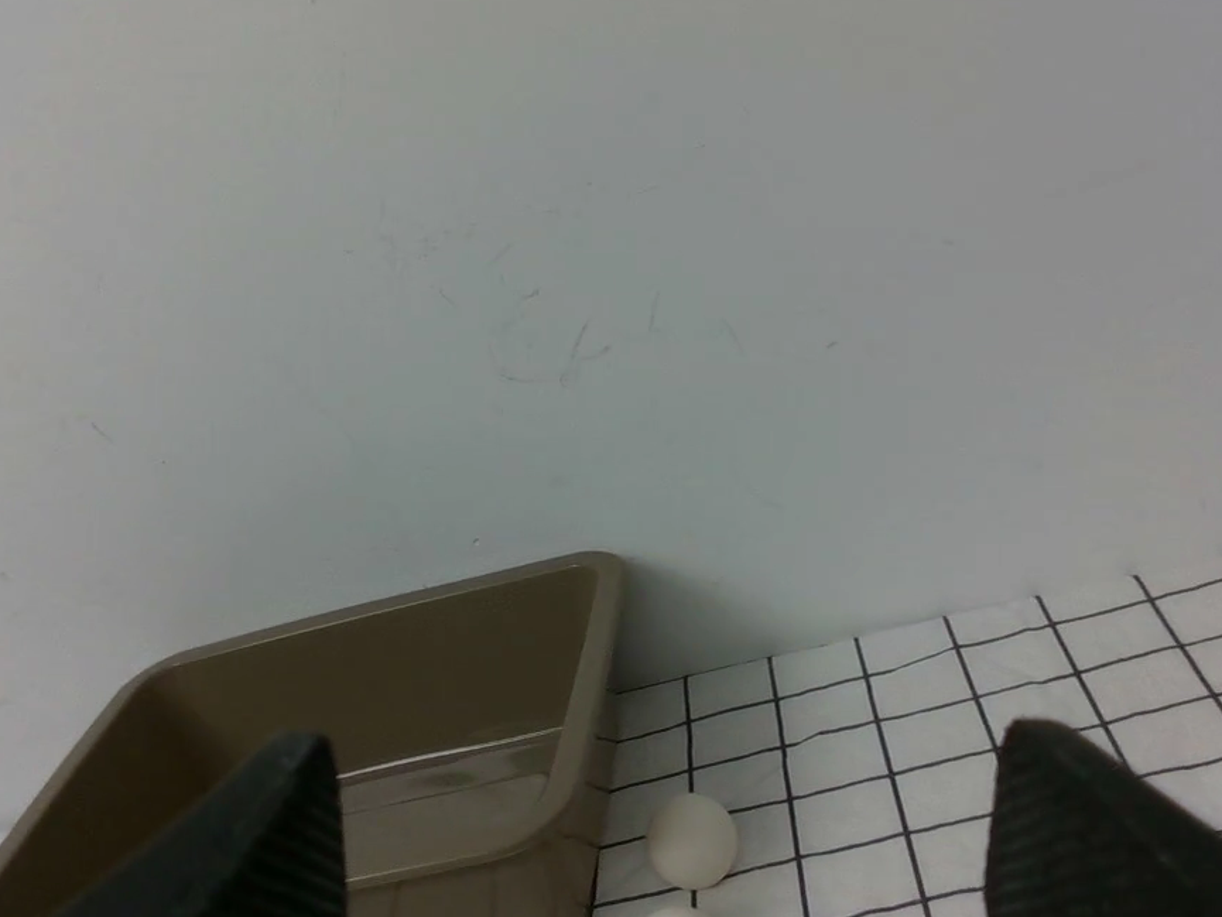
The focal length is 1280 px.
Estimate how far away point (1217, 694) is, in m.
0.56
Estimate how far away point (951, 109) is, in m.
0.56
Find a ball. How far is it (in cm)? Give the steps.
Location: (688, 827)
Opposite edges: (692, 793), (692, 889)
Size in pixels = 889 − 793 = 96 px
True size ≈ 4.0 cm
Distance = focal length × true size ÷ size in pixels = 1280 × 4.0 ÷ 96 = 53.3 cm
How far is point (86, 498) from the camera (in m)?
0.69
